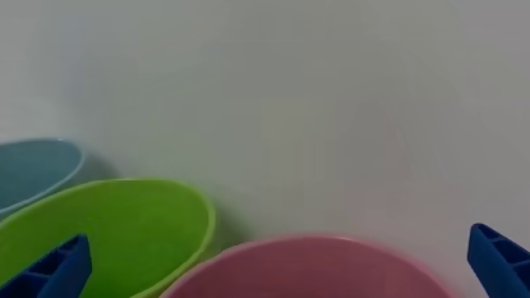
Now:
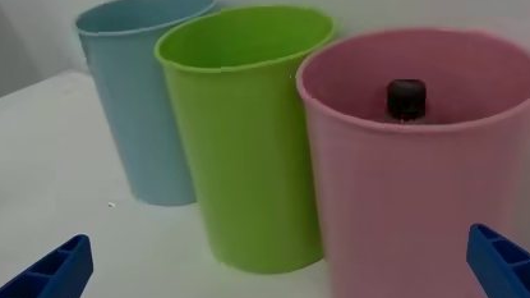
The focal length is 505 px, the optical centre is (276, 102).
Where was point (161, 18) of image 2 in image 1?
[23, 177]
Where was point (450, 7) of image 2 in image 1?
[354, 207]
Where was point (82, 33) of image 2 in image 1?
out of view
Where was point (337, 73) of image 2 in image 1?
out of view
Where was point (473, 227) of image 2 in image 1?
on the gripper
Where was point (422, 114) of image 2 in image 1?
out of view
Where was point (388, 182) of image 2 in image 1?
out of view
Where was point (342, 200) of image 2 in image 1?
out of view
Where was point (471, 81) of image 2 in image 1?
out of view
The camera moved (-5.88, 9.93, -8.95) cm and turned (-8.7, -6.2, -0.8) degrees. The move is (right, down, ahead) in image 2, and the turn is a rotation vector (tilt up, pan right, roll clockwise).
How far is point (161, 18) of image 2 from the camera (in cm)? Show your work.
Match in image 1: (23, 177)
Lens distortion: small
Without the rotation = (23, 177) rotated by (8.7, 6.2, 0.8) degrees = (90, 95)
Shift in y = 95 - 18 = 77 px
Pixels from centre = 95 - 102 = -7 px
Depth = (focal length * move down - pixels from centre * move ahead) / shift = (505 * 9.93 - (-7) * (-8.95)) / 77 = (5014.65 - 62.65) / 77 = 4952 / 77 = 64.3 cm
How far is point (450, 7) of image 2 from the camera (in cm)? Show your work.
Match in image 1: (354, 207)
Lens distortion: small
Without the rotation = (354, 207) rotated by (8.7, 6.2, 0.8) degrees = (408, 132)
Shift in y = 132 - 7 = 125 px
Pixels from centre = 132 - 102 = 30 px
Depth = (focal length * move down - pixels from centre * move ahead) / shift = (505 * 9.93 - 30 * (-8.95)) / 125 = (5014.65 - (-268.5)) / 125 = 5283.15 / 125 = 42.3 cm
